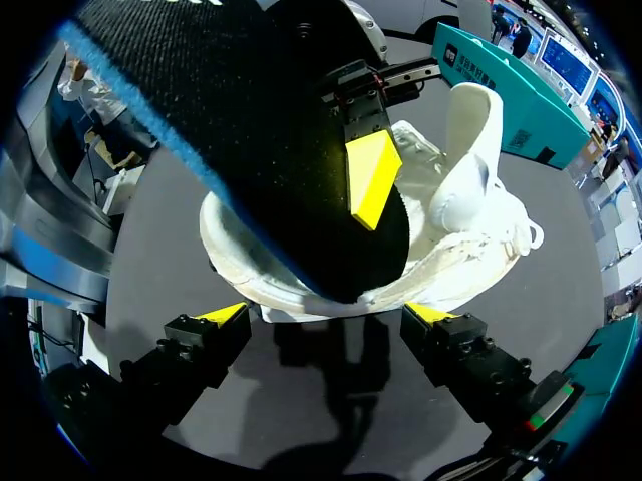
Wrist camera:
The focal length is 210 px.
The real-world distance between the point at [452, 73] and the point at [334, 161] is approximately 499 mm.
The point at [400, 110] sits 288 mm from the camera.
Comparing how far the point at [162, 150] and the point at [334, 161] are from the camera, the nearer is the point at [334, 161].
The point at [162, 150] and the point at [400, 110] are 415 mm apart.
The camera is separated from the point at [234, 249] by 88 mm.
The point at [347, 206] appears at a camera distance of 83 mm.
